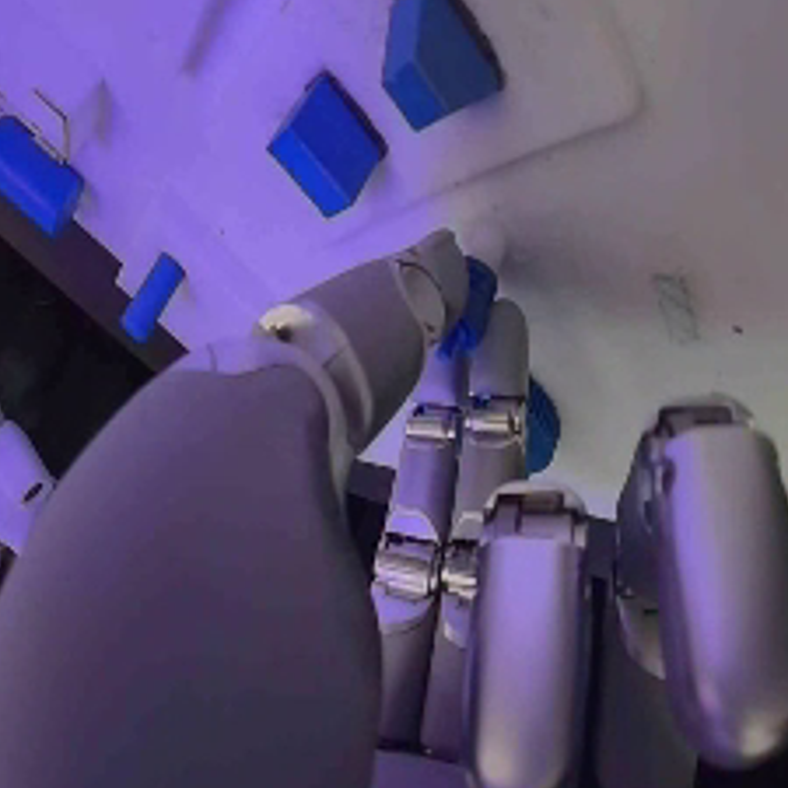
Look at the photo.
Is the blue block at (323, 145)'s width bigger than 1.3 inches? No
